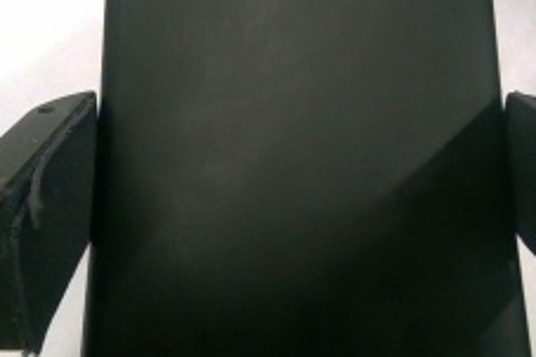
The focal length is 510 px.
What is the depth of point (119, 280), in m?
0.085
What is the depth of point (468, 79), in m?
0.088
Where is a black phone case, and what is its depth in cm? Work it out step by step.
Position in the image: (305, 273)
Opposite edges: (102, 115), (501, 115)
Span in the image = 501 - 102 = 399 px
Real span ≈ 6.9 cm
Distance = focal length · real span / span in the image = 510 · 6.9 / 399 = 8.8 cm
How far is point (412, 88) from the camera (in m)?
0.088
